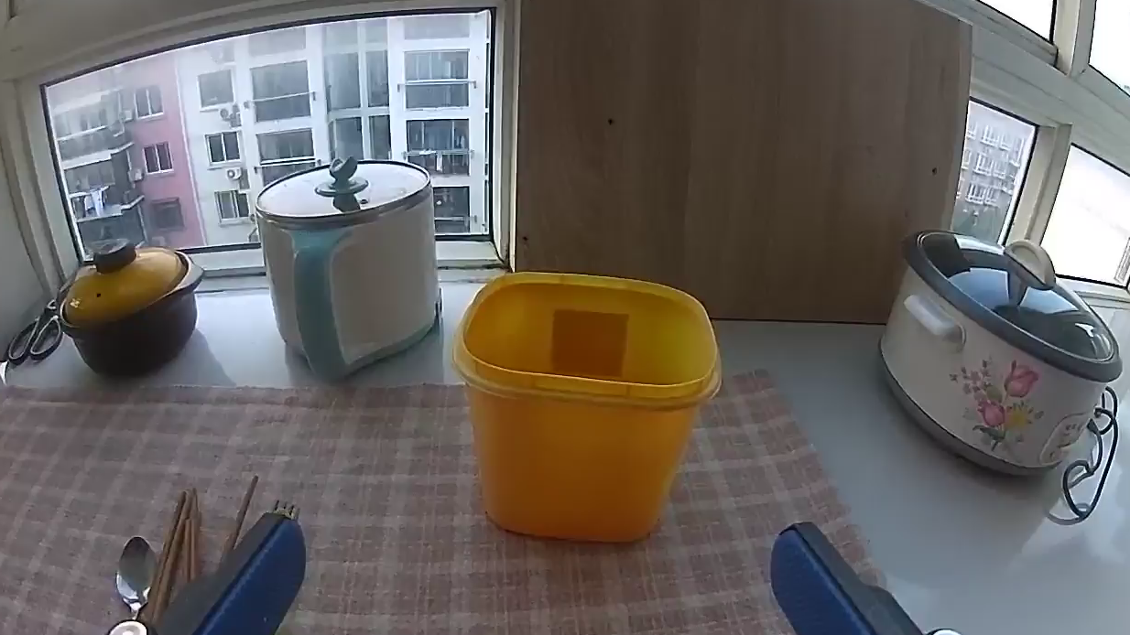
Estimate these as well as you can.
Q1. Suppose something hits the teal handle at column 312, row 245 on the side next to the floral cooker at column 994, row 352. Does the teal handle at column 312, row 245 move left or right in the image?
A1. left

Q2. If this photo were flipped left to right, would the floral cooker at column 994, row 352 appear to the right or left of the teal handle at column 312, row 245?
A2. left

